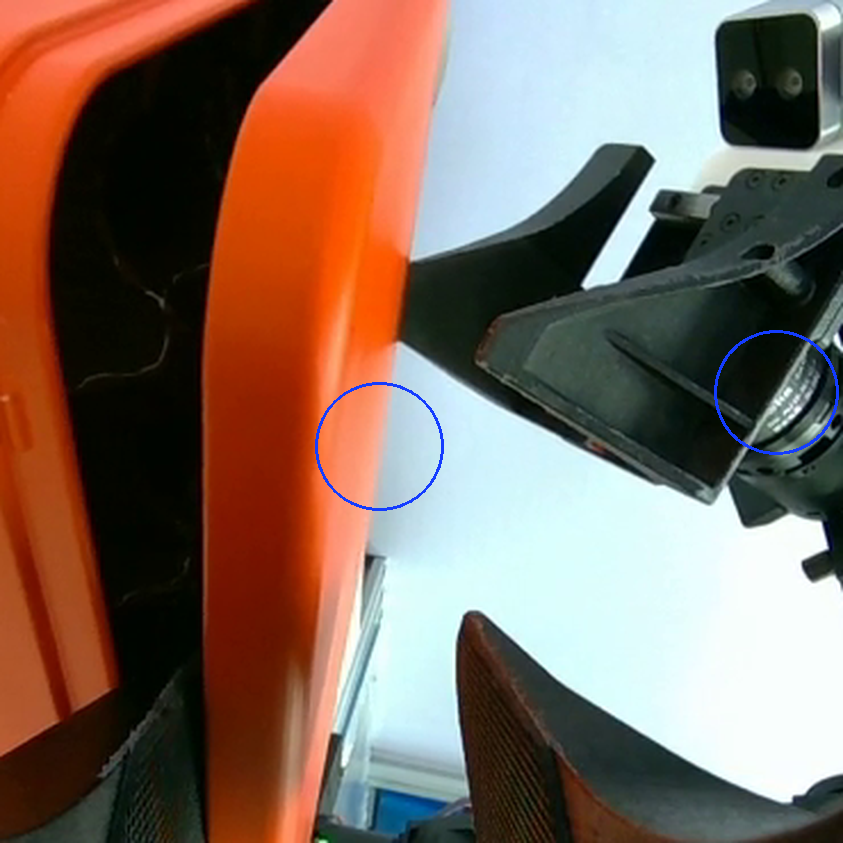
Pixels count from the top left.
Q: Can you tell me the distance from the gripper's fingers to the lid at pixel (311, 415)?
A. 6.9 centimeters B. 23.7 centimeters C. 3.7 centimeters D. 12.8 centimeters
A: A
